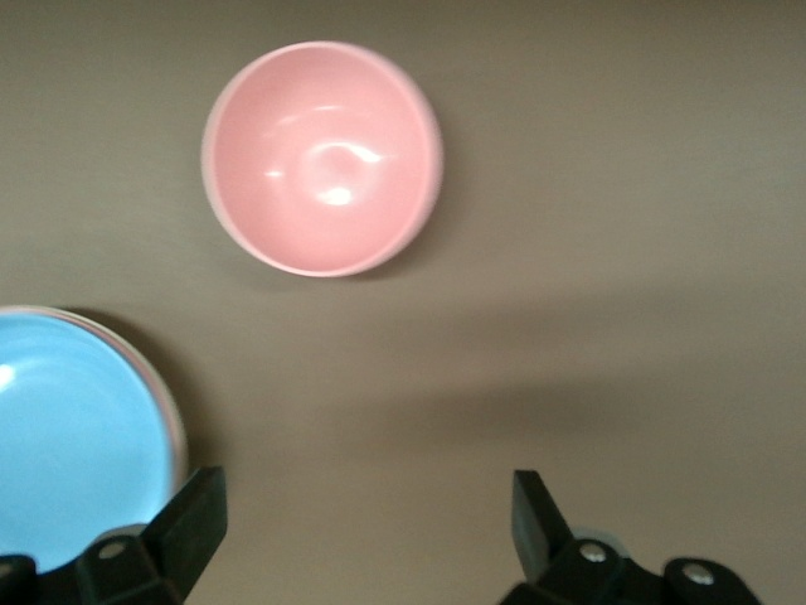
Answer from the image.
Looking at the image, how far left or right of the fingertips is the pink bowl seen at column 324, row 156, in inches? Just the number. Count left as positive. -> 1.7
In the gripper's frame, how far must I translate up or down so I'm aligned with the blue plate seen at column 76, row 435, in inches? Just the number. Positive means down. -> 2.2
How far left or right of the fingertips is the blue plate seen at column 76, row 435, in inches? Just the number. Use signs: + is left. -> 8.8
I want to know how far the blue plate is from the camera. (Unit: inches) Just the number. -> 13.6
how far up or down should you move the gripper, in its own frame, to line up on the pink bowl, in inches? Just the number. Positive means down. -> -5.5
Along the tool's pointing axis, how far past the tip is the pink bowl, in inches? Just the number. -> 7.2
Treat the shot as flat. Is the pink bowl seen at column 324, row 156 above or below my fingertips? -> above
